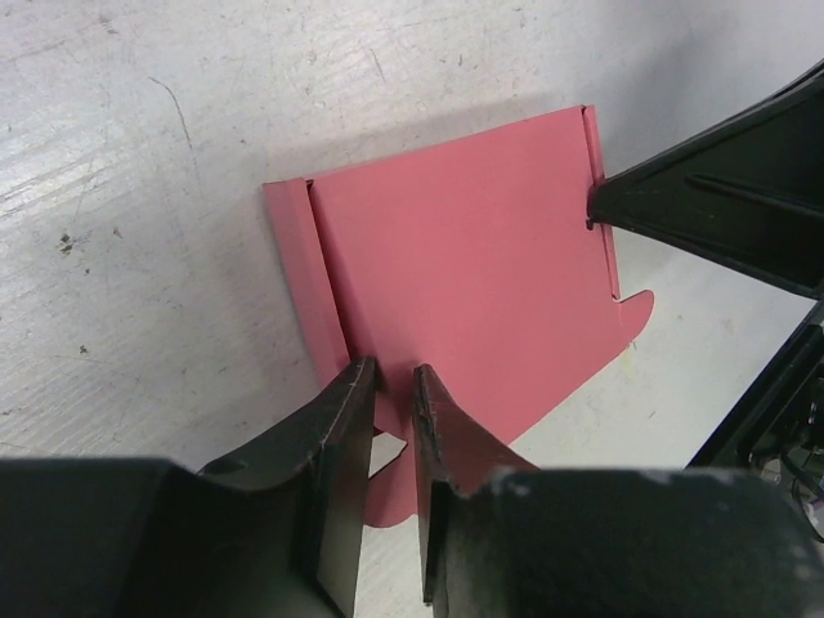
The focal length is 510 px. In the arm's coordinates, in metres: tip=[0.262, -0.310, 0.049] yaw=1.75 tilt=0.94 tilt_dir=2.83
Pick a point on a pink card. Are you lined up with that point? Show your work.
Pink card: pixel (451, 256)
Where the gripper would land if lowered vertically: (391, 372)
Error right in the image ≈ 0.023 m
Error up in the image ≈ 0.035 m
Image right, in the arm's axes = (cos(yaw), sin(yaw)) = (cos(1.75), sin(1.75)) = (-0.178, 0.984)
Image up, in the arm's axes = (-sin(yaw), cos(yaw)) = (-0.984, -0.178)
Move = error right × image right + error up × image up = 0.023 × (-0.178, 0.984) + 0.035 × (-0.984, -0.178) = (-0.039, 0.016) m
New position = tip + move = (0.262, -0.310) + (-0.039, 0.016) = (0.223, -0.294) m
Length of the move = √((-0.039)² + 0.016²) = 0.042 m
Lined up (within 0.02 m)? 0.042 ≥ 0.02, so no
